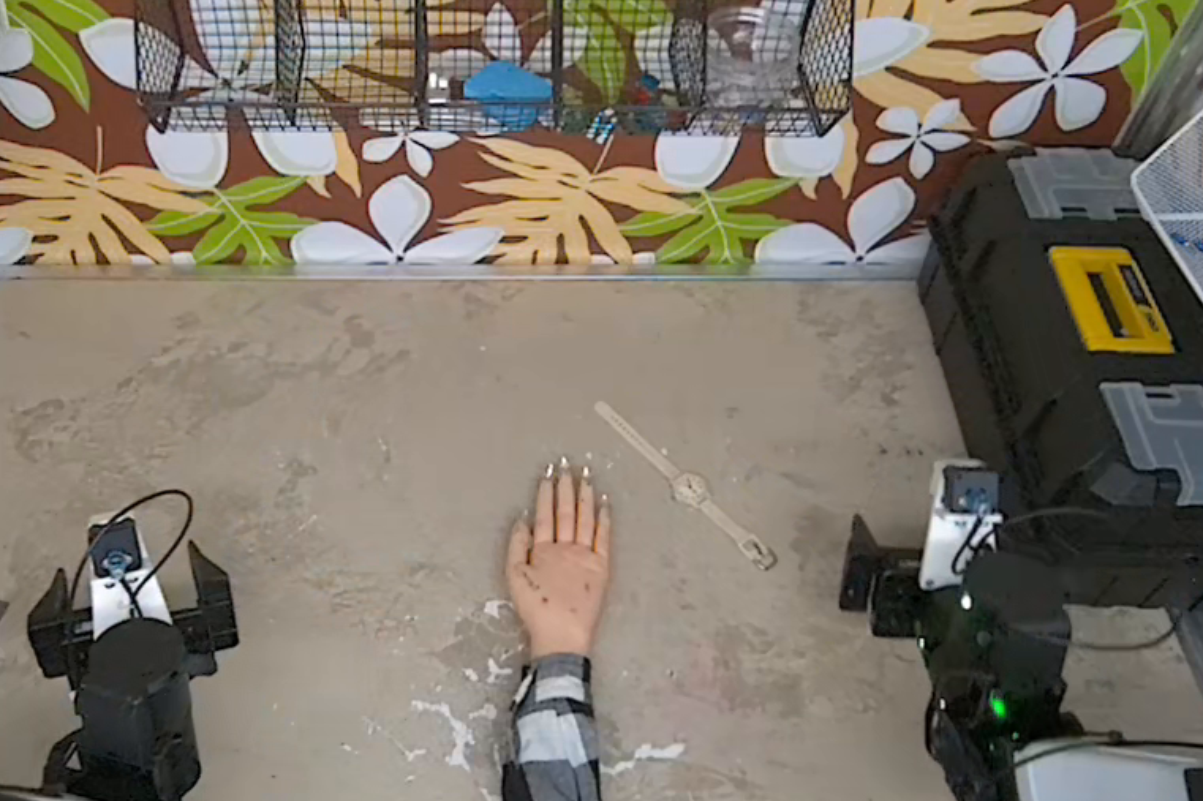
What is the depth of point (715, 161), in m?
1.166
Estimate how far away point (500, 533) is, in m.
1.007
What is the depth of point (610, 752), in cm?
90.7
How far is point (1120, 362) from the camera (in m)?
0.967
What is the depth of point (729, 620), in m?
0.978
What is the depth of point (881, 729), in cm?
92.5
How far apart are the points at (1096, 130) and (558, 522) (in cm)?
66.0
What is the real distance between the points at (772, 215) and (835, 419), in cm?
23.7
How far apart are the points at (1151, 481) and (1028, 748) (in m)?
0.298
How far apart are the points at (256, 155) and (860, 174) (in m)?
0.614
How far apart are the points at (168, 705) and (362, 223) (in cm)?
64.4
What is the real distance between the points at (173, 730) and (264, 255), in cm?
65.9
